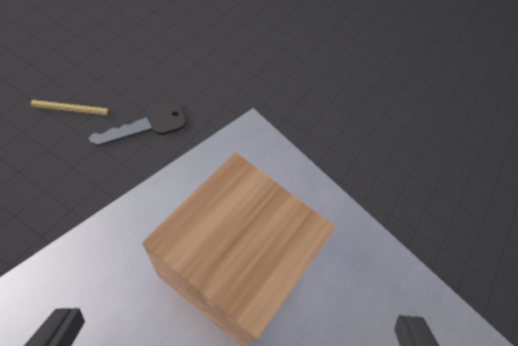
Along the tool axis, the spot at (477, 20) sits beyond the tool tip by 28.3 centimetres.
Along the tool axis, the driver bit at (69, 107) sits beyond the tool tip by 12.0 centimetres.
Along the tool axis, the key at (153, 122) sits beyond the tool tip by 12.3 centimetres.
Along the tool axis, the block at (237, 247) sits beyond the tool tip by 2.9 centimetres.
